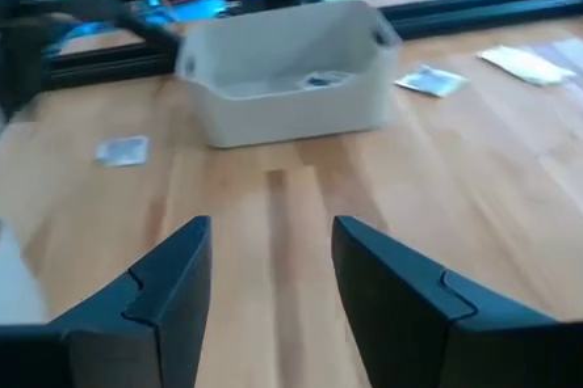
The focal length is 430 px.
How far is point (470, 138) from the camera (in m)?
0.38
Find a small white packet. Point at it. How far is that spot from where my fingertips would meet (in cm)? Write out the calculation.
Where the fingertips would meet: pixel (279, 231), depth: about 10.9 cm
Small white packet: pixel (523, 64), depth: about 45.2 cm
Ahead = object depth - fingertip depth = 45.2 - 10.9 = 34.3 cm
Right of the fingertips: about 29.6 cm
Down from the fingertips: about -11.9 cm
Straight-line distance = sqrt(ahead^2 + right^2 + down^2) = sqrt(34.3^2 + 29.6^2 + (-11.9)^2) = 46.8 cm
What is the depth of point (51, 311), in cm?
30.1
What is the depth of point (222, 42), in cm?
47.8
